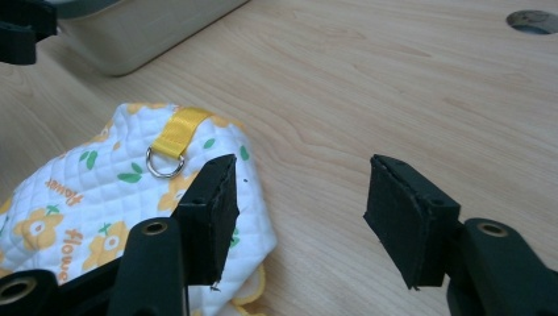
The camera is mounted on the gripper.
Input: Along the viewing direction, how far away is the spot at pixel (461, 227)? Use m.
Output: 0.067
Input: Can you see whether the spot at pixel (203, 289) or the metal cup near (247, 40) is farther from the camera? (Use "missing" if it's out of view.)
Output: missing
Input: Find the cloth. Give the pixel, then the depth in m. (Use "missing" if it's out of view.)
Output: (99, 198), 0.171 m
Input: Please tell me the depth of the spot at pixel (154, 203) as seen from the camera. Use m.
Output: 0.165
